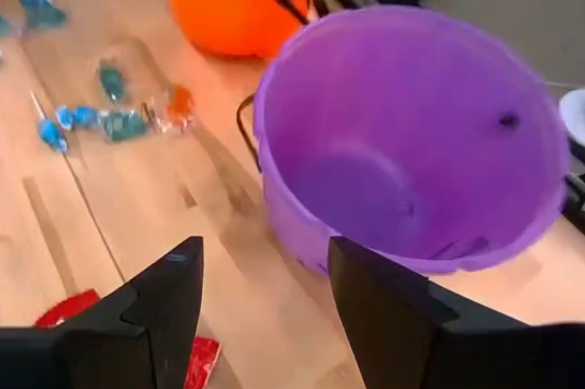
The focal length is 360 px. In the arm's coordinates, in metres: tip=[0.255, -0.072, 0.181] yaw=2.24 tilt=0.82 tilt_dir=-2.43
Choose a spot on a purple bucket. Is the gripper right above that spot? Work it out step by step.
Purple bucket: at (407, 142)
Going straight down, the gripper lands at: (265, 324)
Error right in the picture: about 0.126 m
Error up in the picture: about 0.143 m
Picture right, in the arm's axes = (cos(yaw), sin(yaw)) = (cos(2.24), sin(2.24)) = (-0.620, 0.784)
Picture up, in the arm's axes = (-sin(yaw), cos(yaw)) = (-0.784, -0.620)
Move = error right * picture right + error up * picture up = 0.126 * (-0.620, 0.784) + 0.143 * (-0.784, -0.620) = (-0.190, 0.010) m
New position = tip + move = (0.255, -0.072) + (-0.190, 0.010) = (0.065, -0.062) m
Distance to move = sqrt((-0.190)^2 + 0.010^2) = 0.190 m
Lined up (within 0.02 m)? 0.190 >= 0.02, so no
